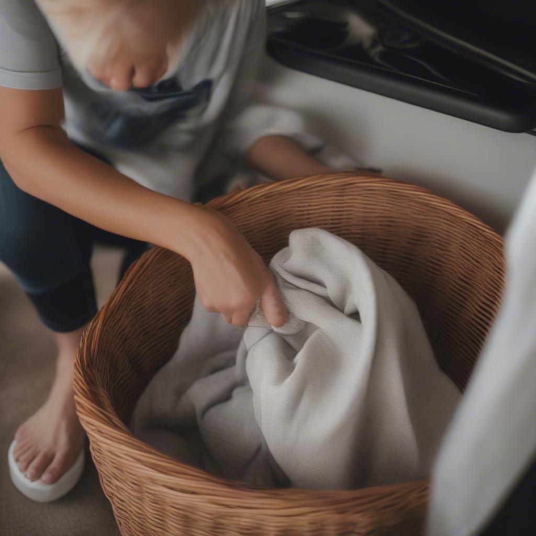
Question: Tell me how far into the scene the white sandal sits, measured from the camera. I need it in m. Leave out the unit.
Answer: 1.18

Question: Tell me the distance from the camera to the crumpled cloth at pixel (305, 380). I need it in m. Leave out the unit.
Answer: 0.97

Question: What's the camera's distance to the point at (334, 131)? I need it in m. Leave out the unit.
Answer: 1.39

Question: The point at (165, 180) — depth? I need it in m. Leave out the unit.
Answer: 1.23

Question: Give the 3D distance separating the crumpled cloth at pixel (305, 380) and the point at (7, 388). I need it in m. Leave out the unit.
Answer: 0.61

Question: The point at (153, 326) vs the point at (7, 388), which is nearer the lens?
Answer: point at (153, 326)

Question: Work out how far the white sandal at pixel (40, 486) is from the point at (165, 180). I need it in m. Leave out the unit.
Answer: 0.48

